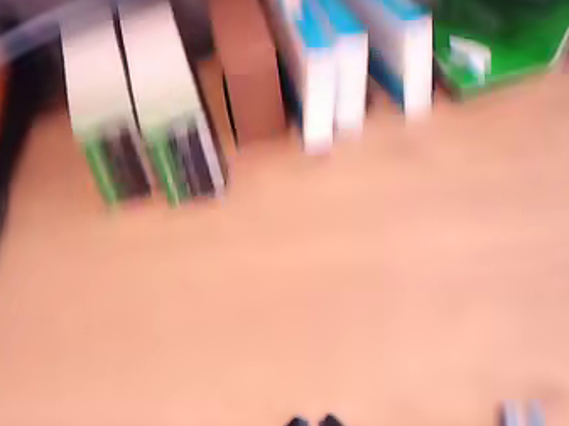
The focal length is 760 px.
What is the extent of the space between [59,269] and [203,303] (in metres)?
0.09

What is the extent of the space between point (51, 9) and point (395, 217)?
0.960 ft

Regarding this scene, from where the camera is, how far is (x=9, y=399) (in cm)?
32.0

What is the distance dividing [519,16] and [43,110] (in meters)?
0.31

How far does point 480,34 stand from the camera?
1.527 feet

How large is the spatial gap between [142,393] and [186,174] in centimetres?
12.5

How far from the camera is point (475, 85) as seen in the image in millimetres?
434

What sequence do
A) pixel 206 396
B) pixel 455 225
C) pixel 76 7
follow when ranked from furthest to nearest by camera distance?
1. pixel 76 7
2. pixel 455 225
3. pixel 206 396

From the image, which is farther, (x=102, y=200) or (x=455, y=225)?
(x=102, y=200)

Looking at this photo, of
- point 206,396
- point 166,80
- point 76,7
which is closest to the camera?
point 206,396

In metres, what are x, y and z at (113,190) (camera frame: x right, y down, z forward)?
(-0.090, -0.012, 0.408)

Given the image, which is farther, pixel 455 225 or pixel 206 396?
pixel 455 225

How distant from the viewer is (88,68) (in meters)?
0.45

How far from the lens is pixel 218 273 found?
1.187ft

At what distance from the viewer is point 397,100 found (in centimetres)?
43.8

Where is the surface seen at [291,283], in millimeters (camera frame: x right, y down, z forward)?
(3, 32, 347)

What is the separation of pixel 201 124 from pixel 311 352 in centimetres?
13.3

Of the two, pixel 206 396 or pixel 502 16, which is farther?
pixel 502 16

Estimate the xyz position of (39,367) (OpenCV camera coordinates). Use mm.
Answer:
(-107, 68, 332)

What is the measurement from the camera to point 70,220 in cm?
41.8

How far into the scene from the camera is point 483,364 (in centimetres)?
29.0

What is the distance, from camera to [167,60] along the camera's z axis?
1.433 ft
